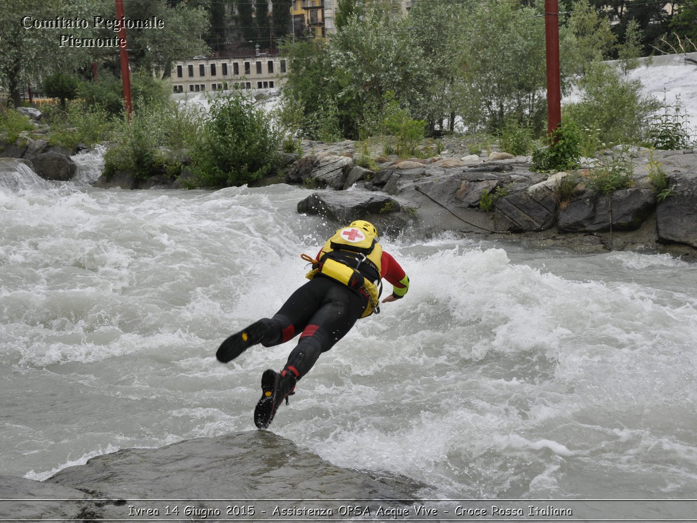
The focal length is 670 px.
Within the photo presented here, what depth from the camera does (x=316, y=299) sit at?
15.5 feet

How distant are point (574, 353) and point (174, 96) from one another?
41480 millimetres

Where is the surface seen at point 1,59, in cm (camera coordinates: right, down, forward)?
(-1302, -758, 2530)

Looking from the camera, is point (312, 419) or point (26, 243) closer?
point (312, 419)

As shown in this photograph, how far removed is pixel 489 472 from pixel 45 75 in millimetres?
28861

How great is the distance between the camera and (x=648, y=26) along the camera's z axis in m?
40.6

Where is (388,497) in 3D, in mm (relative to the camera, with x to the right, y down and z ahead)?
(197, 1153, 3290)

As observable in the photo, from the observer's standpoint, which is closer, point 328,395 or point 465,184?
point 328,395

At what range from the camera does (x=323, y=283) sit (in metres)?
4.76

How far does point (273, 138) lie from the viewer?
14882mm

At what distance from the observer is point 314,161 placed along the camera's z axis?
47.1ft

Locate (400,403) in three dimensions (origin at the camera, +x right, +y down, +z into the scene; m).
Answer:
(0.39, 1.08, 5.11)

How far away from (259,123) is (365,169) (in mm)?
2946

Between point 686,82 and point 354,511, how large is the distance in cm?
2935

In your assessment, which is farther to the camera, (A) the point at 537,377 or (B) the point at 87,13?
(B) the point at 87,13

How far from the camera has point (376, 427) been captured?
15.3 feet

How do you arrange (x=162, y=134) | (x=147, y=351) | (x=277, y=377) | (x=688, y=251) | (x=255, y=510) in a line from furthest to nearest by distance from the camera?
1. (x=162, y=134)
2. (x=688, y=251)
3. (x=147, y=351)
4. (x=277, y=377)
5. (x=255, y=510)

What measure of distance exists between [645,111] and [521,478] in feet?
49.7

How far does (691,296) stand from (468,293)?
243 centimetres

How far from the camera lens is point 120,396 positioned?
540 cm

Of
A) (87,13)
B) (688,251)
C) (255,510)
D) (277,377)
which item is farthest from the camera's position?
(87,13)

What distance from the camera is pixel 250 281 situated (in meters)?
8.79

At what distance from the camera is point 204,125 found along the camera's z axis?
615 inches
